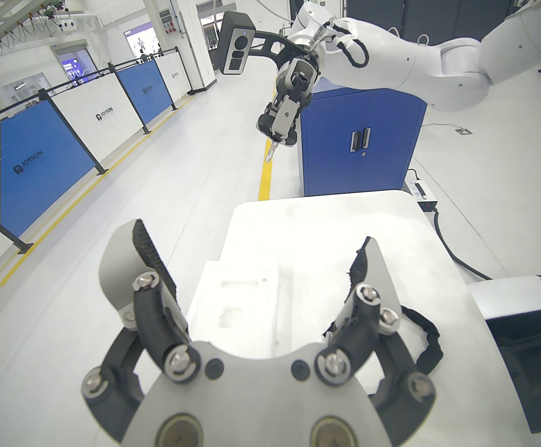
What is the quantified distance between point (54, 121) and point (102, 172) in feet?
2.66

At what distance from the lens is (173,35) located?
434.4 centimetres

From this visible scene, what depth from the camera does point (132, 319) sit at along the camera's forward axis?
0.07 m

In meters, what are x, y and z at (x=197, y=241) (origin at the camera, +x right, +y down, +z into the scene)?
(-0.466, 0.112, 1.526)

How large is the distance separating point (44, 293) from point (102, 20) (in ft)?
23.59

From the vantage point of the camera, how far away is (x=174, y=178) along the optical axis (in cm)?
229.8

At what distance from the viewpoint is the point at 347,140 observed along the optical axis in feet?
3.55

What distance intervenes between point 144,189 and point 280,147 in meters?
1.62

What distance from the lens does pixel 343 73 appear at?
13.33 inches

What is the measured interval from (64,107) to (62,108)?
34mm

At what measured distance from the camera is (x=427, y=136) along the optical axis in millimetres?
2005

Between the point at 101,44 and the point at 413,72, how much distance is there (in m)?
8.00

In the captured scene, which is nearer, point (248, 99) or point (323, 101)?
point (323, 101)

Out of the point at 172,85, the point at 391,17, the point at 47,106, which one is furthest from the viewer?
the point at 172,85

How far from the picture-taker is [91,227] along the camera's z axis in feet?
6.40

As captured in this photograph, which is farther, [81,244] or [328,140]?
[81,244]

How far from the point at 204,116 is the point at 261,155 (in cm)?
220.9

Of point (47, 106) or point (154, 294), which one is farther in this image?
point (47, 106)

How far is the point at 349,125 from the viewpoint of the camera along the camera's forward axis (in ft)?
3.37

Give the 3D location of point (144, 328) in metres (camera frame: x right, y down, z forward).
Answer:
(-0.039, 0.034, 0.066)

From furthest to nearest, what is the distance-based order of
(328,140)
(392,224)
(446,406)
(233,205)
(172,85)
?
(172,85)
(233,205)
(328,140)
(392,224)
(446,406)

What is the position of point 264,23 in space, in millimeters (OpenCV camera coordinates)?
(169, -5729, 5367)

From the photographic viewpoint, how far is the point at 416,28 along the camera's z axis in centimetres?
278.9
